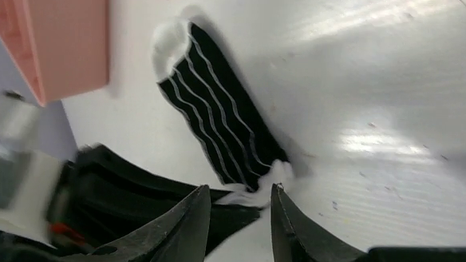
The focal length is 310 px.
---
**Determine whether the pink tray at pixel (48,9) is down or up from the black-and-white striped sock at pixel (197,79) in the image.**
up

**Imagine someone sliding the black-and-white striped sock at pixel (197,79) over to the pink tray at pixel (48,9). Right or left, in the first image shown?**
left

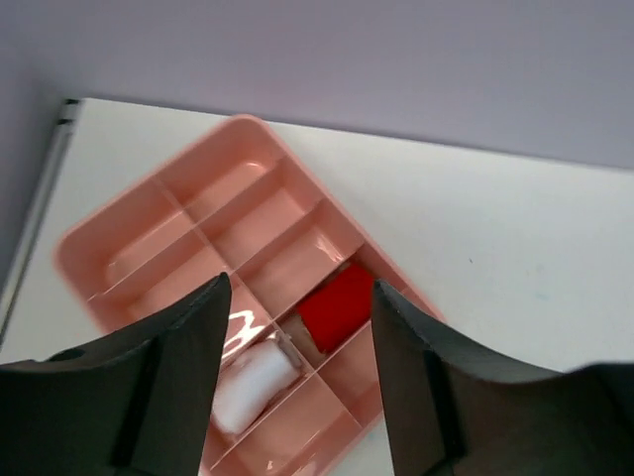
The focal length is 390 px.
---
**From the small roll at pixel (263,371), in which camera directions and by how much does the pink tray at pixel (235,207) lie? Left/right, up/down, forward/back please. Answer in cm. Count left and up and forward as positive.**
3.7, 15.5, 6.3

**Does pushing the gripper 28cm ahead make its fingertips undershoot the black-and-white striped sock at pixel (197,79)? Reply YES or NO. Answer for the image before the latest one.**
NO.

